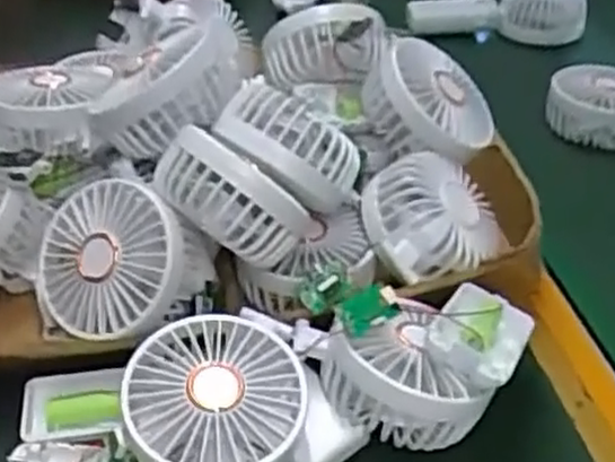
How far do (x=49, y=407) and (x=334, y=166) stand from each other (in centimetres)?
20.6

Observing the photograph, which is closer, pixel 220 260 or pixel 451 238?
pixel 451 238

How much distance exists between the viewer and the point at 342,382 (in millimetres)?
405

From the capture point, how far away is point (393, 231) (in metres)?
0.480

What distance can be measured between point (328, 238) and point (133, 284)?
12.7 centimetres

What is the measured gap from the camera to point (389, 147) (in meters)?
0.534

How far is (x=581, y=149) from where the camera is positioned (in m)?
0.725

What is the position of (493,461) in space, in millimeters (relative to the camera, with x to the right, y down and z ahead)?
(95, 118, 417)

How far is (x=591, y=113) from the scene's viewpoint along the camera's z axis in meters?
0.707

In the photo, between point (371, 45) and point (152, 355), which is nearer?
point (152, 355)

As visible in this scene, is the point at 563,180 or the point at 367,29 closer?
the point at 367,29

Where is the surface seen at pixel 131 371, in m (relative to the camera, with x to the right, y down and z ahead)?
(-0.084, 0.067, 0.386)

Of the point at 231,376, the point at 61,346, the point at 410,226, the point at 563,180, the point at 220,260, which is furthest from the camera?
the point at 563,180

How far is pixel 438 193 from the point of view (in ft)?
1.639

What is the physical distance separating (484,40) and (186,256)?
558 mm

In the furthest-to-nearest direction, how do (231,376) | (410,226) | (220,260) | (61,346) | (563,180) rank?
1. (563,180)
2. (220,260)
3. (410,226)
4. (61,346)
5. (231,376)

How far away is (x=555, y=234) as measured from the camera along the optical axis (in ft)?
2.354

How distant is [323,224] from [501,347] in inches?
5.65

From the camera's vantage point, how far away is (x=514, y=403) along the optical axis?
1.497 feet

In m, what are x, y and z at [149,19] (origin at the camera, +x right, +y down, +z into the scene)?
(-0.123, -0.164, 0.646)

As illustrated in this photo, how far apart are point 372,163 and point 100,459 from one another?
26.0cm

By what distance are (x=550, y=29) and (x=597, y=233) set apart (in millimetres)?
254

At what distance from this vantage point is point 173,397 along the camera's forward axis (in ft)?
1.233
